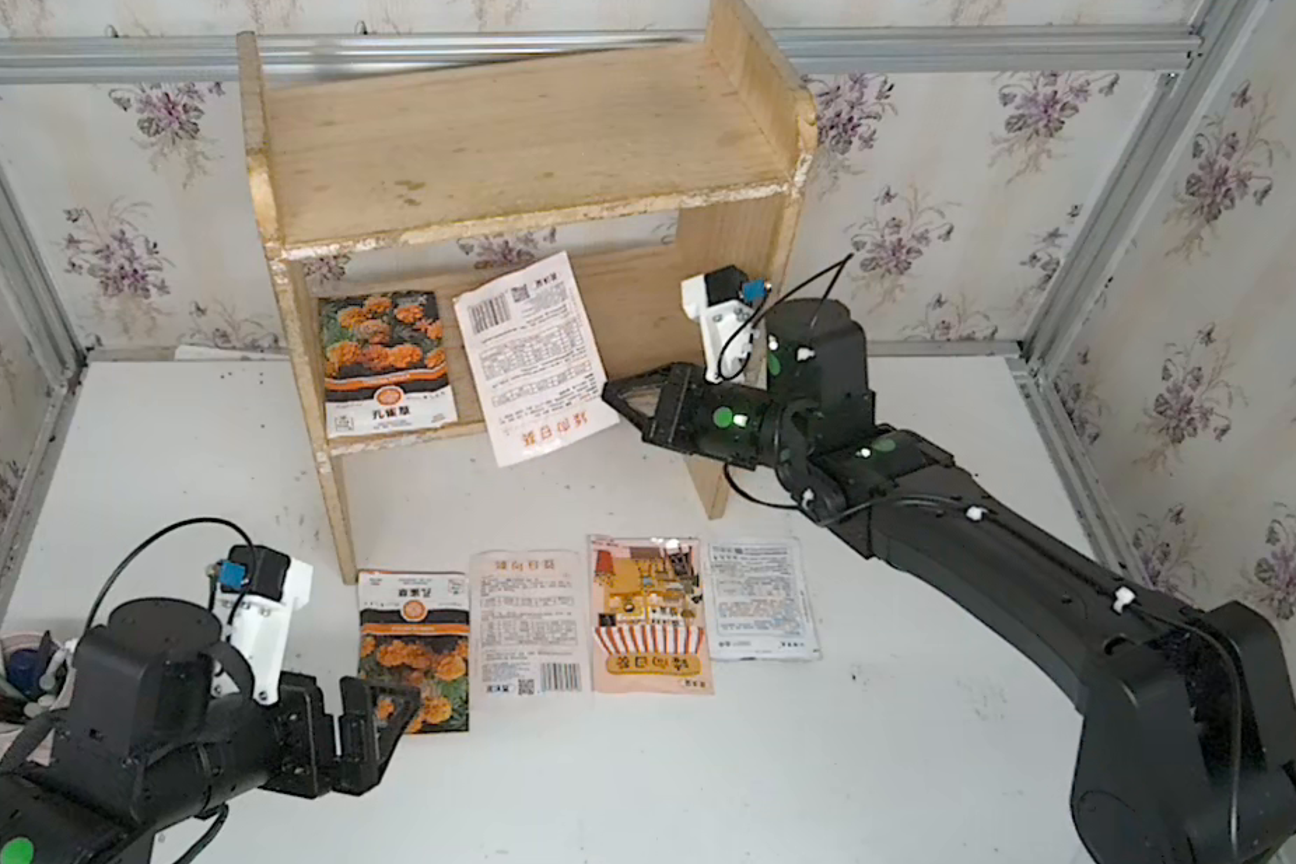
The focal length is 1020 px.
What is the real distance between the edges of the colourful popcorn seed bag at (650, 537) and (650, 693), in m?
0.164
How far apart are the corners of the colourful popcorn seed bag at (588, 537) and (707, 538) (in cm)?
12.2
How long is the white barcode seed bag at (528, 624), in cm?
15.6
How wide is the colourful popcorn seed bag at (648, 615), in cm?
12.0
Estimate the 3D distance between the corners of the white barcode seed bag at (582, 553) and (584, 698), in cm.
15.2
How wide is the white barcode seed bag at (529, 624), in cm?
10.9
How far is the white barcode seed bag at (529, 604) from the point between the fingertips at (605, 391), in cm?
26.3
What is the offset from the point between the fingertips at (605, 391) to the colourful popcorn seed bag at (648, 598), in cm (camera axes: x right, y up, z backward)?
5.6, -19.6, -15.9
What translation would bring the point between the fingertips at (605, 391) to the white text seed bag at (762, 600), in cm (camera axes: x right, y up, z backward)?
16.8, -19.7, -15.8
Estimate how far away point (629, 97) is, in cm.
82.1
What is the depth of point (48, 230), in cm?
112.8
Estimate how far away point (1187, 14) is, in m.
0.961
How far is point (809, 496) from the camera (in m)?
0.672
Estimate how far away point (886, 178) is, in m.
1.109
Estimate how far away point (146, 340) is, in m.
1.251
